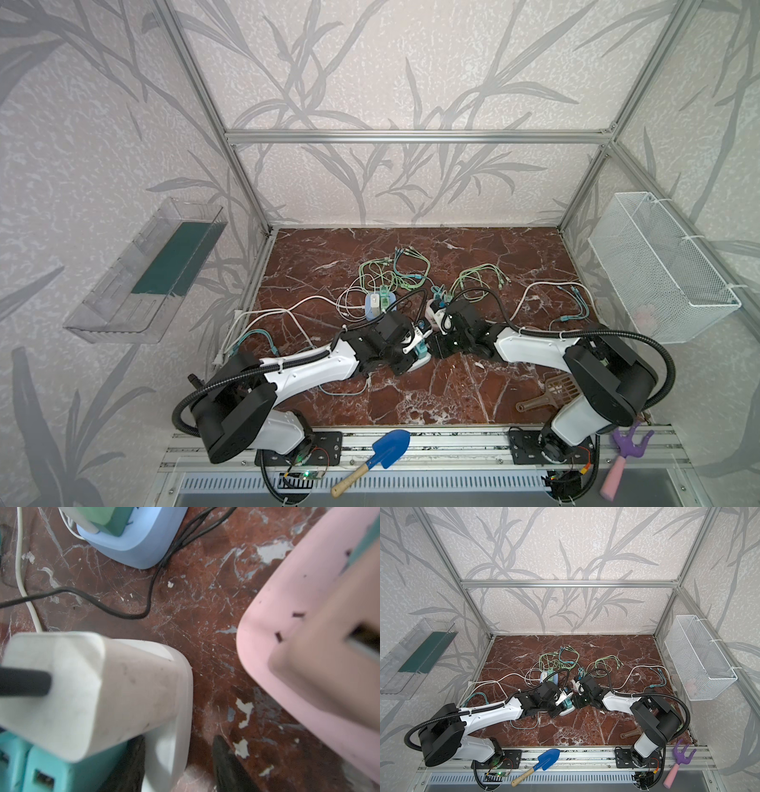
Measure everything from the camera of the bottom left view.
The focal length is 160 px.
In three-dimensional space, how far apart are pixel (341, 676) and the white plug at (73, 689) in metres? 0.06
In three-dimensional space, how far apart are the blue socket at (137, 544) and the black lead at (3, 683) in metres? 0.12
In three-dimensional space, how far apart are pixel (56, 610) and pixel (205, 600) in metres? 0.19
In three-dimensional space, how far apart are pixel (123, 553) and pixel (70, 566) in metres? 0.12
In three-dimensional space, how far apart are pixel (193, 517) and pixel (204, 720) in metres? 0.16
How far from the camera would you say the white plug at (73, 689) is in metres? 0.04
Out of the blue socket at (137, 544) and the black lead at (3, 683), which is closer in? black lead
